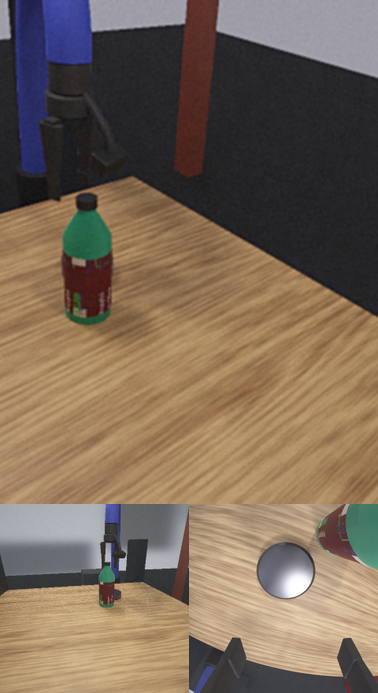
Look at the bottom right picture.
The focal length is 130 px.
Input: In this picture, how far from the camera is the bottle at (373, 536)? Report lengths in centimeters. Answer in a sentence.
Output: The z-distance from the camera to the bottle at (373, 536) is 5.1 cm.
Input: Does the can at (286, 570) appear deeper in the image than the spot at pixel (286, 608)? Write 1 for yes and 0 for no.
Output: 0
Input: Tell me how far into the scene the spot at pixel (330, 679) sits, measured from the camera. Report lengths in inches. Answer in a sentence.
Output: The spot at pixel (330, 679) sits 59.6 in from the camera.
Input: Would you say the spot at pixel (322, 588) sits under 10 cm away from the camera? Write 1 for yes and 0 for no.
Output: 0
